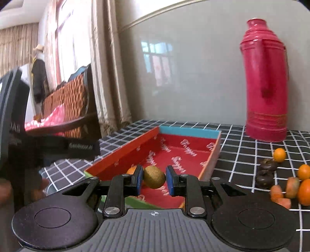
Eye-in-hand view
which is deeper the spot at (222,248) or the tall red thermos at (265,81)
Answer:
the tall red thermos at (265,81)
which is deeper the spot at (206,186) or the spot at (193,154)
Answer:
the spot at (193,154)
which is deeper the spot at (144,138) or the red cardboard tray at (124,156)
Answer:
the spot at (144,138)
which is deeper the spot at (172,89) or the spot at (43,75)
Answer:
the spot at (43,75)
The tall red thermos at (265,81) to the red cardboard tray at (124,156), how far?
Answer:
roughly 367 mm
How far off is the spot at (262,114) from whoever took this picture?
Answer:
roughly 308 mm
Estimate the real-world distance between the spot at (172,89) and the spot at (193,154).
Answer:
roughly 372 mm
